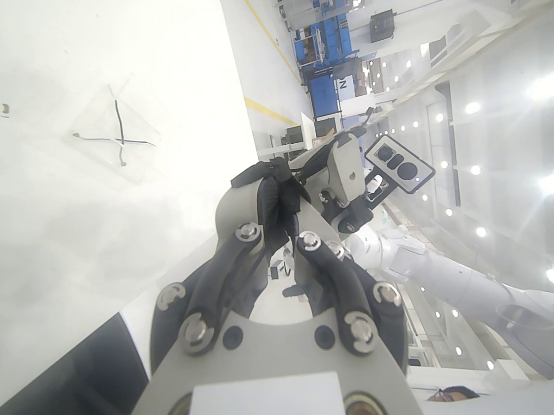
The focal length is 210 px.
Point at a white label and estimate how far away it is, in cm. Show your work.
Location: (299, 407)
Edge pixels: (191, 405), (343, 405)
Apparent span = 343 - 191 = 152 px
Physical span ≈ 3.4 cm
Depth = focal length * physical span / apparent span = 210 * 3.4 / 152 = 4.7 cm
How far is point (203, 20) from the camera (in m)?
0.492
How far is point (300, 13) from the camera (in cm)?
455.4
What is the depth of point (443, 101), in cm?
535.4
